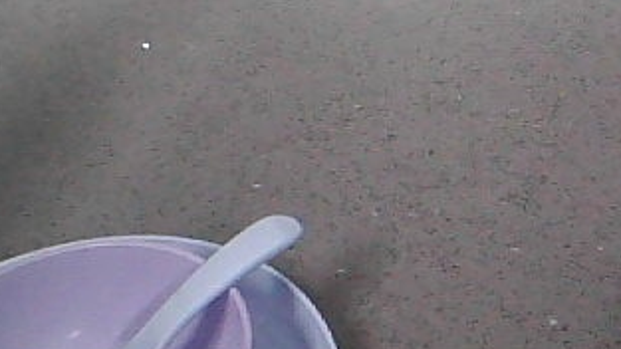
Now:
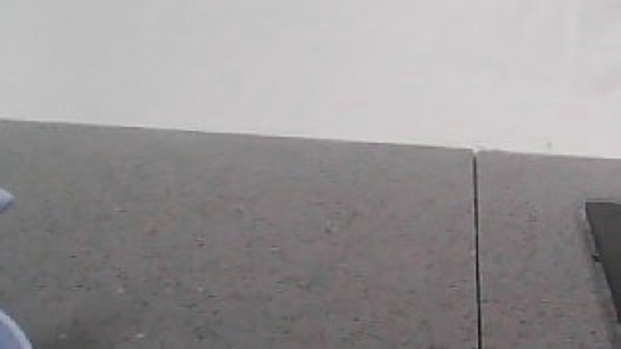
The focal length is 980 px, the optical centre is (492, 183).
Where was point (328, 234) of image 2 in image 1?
[537, 132]
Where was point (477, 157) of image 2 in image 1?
out of view
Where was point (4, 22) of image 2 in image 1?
out of view
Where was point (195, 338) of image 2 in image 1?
[440, 271]
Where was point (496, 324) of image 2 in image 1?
out of view
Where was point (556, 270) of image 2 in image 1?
out of view
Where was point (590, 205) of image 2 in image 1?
out of view
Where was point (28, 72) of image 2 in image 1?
out of view
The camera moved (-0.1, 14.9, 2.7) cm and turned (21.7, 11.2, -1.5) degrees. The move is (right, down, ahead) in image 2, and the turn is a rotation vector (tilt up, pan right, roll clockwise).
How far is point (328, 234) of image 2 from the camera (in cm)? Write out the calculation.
Match in image 1: (537, 132)
Lens distortion: small
Corrected for the turn = (537, 132) rotated by (-21.7, -11.2, 1.5) degrees = (335, 517)
Shift in y = 517 − 234 = 283 px
Pixels from centre = 517 − 183 = 334 px
Depth = (focal length × move down − pixels from centre × move ahead) / shift = (980 × 14.9 − 334 × 2.7) / 283 = (14602 − 901.8) / 283 = 13700.2 / 283 = 48.4 cm
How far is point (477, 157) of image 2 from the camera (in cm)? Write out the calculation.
Match in image 1: out of view, so can't triangulate
Estimated depth ≈ 62.6 cm
